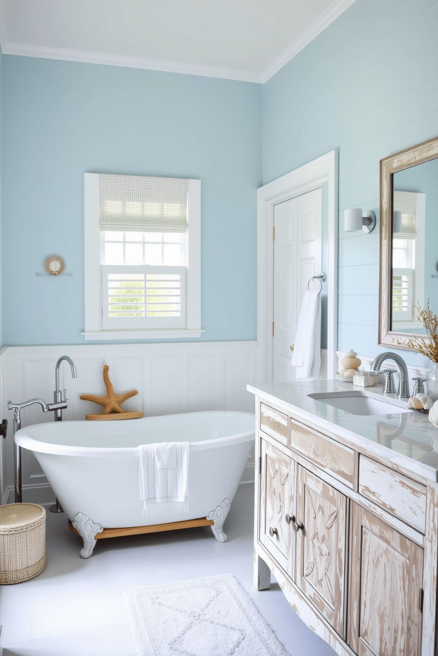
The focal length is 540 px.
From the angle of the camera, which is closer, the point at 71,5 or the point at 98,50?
the point at 71,5

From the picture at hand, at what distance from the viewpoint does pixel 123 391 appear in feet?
12.4

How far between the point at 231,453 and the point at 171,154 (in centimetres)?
212

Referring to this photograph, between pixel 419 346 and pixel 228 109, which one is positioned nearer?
pixel 419 346

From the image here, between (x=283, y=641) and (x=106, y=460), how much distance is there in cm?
118

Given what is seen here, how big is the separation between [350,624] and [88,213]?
2.88 m

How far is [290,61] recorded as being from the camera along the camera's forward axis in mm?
3504

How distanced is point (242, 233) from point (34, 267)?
1.48m

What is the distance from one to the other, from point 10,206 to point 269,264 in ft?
5.93

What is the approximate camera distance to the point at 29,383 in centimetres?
359

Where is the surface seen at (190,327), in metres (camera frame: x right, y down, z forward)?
(-0.20, 0.00, 3.90)

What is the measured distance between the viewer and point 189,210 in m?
3.85

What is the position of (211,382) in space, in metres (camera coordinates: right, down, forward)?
(-0.05, 0.40, 3.99)

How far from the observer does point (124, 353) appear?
12.3ft

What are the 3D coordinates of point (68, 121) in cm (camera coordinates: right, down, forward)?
(-100, -136, 359)

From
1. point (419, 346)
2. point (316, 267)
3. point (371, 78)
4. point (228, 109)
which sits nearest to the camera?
point (419, 346)

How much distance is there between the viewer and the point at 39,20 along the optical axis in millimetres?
3117

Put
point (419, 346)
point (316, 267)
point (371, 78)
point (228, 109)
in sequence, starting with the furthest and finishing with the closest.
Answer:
point (228, 109) → point (316, 267) → point (371, 78) → point (419, 346)

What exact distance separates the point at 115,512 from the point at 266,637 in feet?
3.50

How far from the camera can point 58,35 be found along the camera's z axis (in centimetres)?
329

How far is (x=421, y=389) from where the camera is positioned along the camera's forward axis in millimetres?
2039

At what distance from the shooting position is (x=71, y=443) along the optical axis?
337 cm

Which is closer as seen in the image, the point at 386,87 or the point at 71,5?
the point at 386,87
